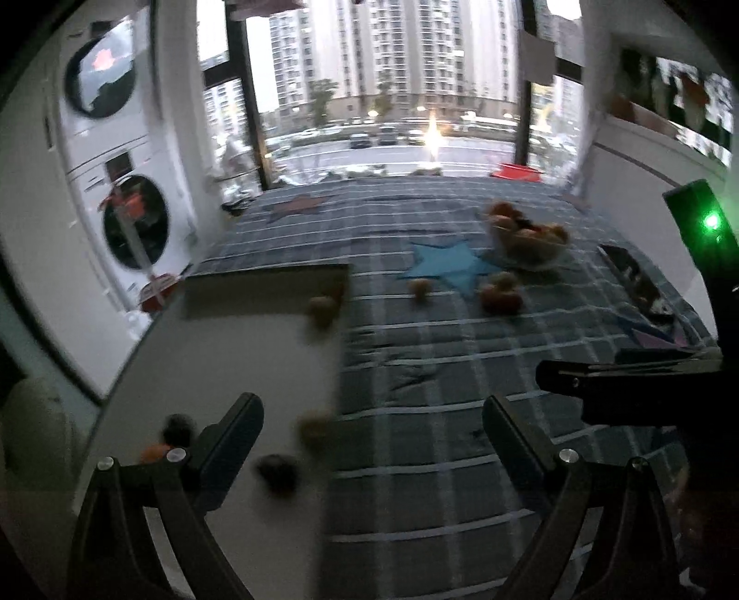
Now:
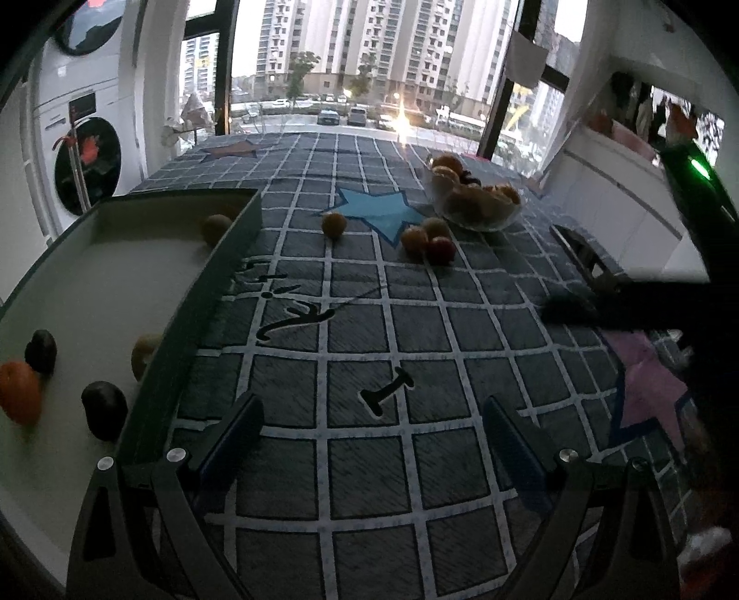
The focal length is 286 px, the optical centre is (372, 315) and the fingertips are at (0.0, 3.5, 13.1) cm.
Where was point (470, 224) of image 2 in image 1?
[530, 266]
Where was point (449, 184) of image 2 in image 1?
[508, 234]
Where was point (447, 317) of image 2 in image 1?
[522, 363]
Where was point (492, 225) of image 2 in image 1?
[548, 262]
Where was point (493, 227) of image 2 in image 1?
[549, 264]
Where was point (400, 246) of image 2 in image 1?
[477, 301]
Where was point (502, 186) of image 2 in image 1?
[552, 226]
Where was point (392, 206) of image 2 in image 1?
[461, 258]
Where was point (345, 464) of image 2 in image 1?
[460, 485]
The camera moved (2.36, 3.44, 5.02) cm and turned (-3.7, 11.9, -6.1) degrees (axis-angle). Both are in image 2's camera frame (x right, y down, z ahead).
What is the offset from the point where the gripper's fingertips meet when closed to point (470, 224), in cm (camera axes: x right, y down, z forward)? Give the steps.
Same point in image 1: (530, 266)
Lens distortion: too large to triangulate
Depth by eye ≈ 27.8 cm
Right of the camera ≈ 10.4 cm
Down from the camera ≈ -9.6 cm
From the fingertips = (right, down, depth) − fingertips = (10.4, -9.6, 27.8) − (0.0, 3.5, 13.1) = (10.4, -13.1, 14.7) cm
Would the fingertips close on that exact spot? no
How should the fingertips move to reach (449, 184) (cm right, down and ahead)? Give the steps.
Same point in image 1: (508, 234)
Lens distortion: too large to triangulate
Depth by eye ≈ 26.4 cm
Right of the camera ≈ 8.0 cm
Down from the camera ≈ -13.5 cm
From the fingertips = (right, down, depth) − fingertips = (8.0, -13.5, 26.4) − (0.0, 3.5, 13.1) = (8.0, -17.0, 13.3) cm
Would the fingertips close on that exact spot? no
